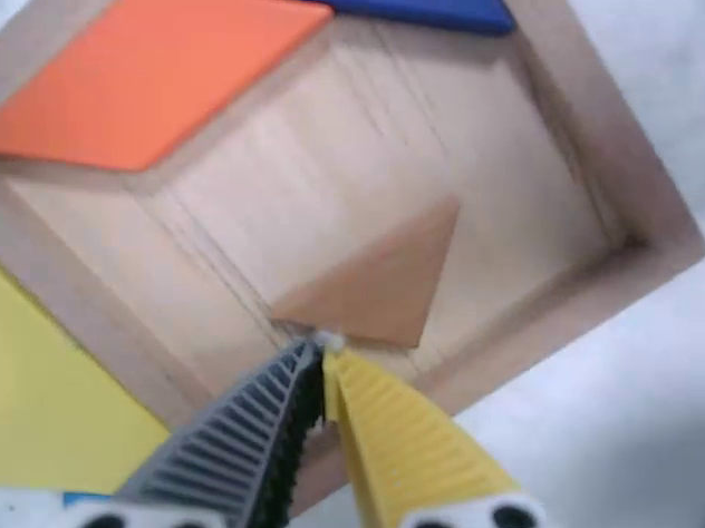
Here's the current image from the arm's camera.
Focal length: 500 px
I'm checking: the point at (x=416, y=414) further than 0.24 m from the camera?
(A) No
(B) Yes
(A) No
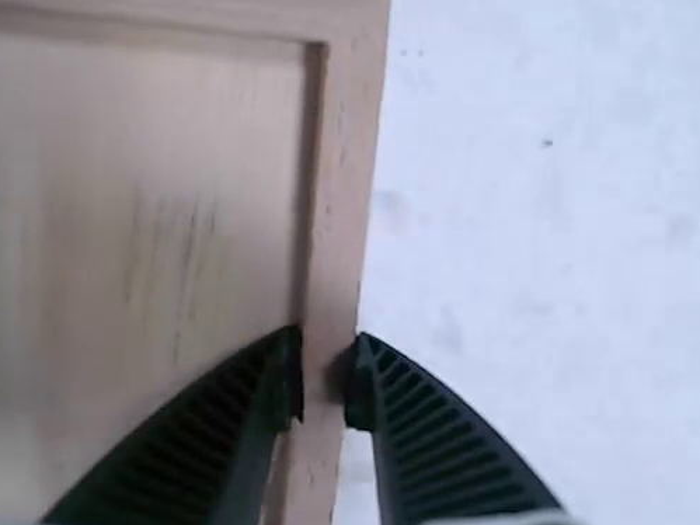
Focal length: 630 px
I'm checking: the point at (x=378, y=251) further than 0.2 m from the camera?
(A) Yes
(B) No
(B) No
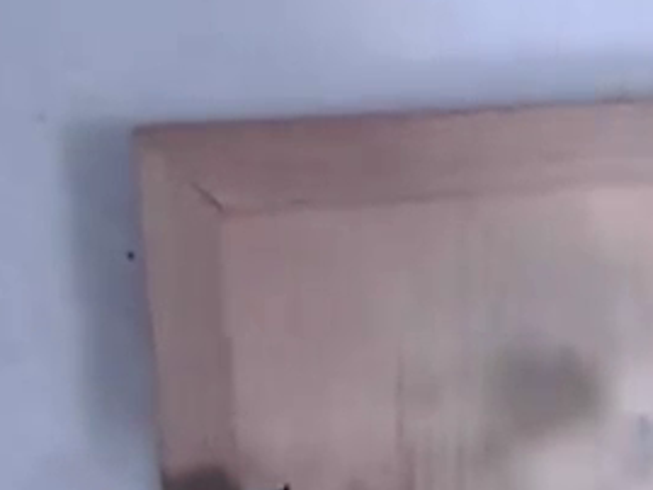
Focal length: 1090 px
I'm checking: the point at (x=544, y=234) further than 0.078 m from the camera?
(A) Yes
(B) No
(A) Yes
